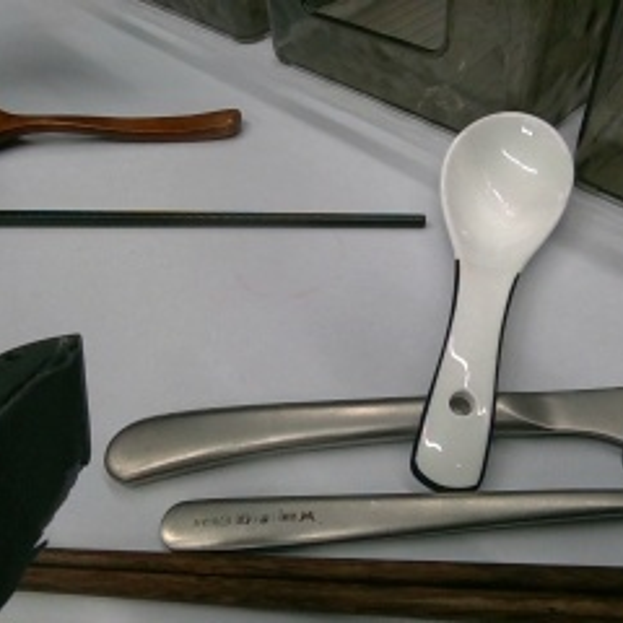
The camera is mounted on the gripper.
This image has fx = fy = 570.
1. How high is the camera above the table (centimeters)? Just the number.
13.5
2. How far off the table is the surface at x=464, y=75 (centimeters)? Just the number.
2.7
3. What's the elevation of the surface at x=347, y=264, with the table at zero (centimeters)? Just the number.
0.0
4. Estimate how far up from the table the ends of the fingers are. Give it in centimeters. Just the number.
4.5
